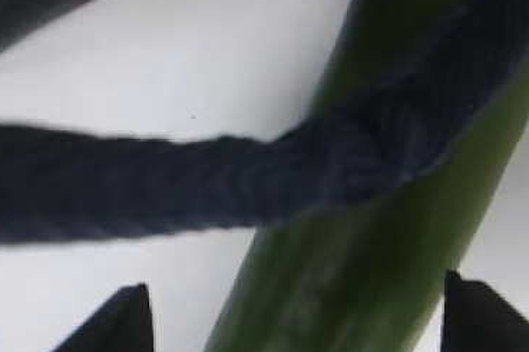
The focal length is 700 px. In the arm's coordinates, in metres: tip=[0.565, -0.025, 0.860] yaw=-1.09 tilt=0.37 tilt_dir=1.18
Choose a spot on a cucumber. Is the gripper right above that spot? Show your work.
Cucumber: pixel (396, 255)
Going straight down, the gripper lands at: (320, 296)
Error right in the image ≈ 0.015 m
Error up in the image ≈ 0.009 m
Image right, in the arm's axes = (cos(yaw), sin(yaw)) = (cos(-1.09), sin(-1.09)) = (0.462, -0.887)
Image up, in the arm's axes = (-sin(yaw), cos(yaw)) = (0.887, 0.462)
Move = error right * image right + error up * image up = 0.015 * (0.462, -0.887) + 0.009 * (0.887, 0.462) = (0.015, -0.009) m
Target = tip + move = (0.565, -0.025) + (0.015, -0.009) = (0.580, -0.034) m
Length of the move = sqrt(0.015^2 + (-0.009)^2) = 0.017 m
Lined up (within 0.02 m)? 0.017 < 0.02, so yes
